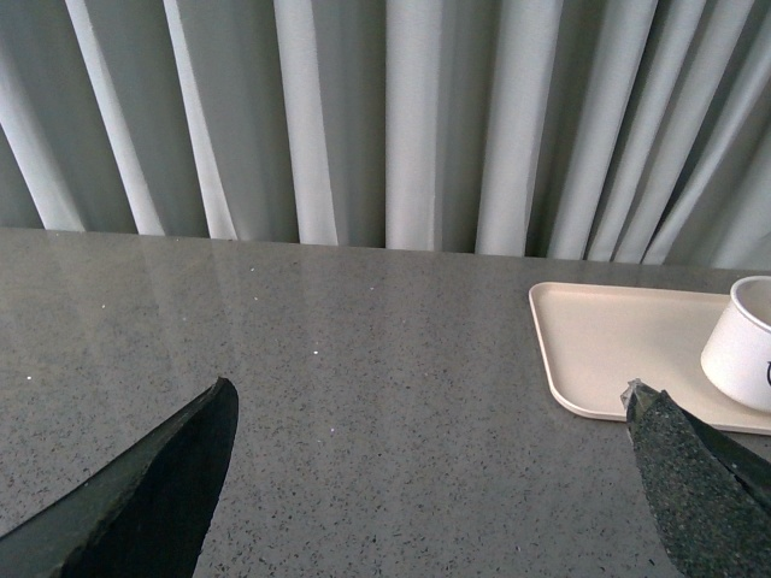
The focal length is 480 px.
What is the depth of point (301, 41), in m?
0.543
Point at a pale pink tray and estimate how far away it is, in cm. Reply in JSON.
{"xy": [602, 349], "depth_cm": 49.8}
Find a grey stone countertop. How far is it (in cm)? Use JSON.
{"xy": [302, 302], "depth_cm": 57.1}
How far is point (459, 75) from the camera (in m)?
0.581
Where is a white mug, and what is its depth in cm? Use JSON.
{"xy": [746, 349], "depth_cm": 38.0}
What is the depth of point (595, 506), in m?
0.341
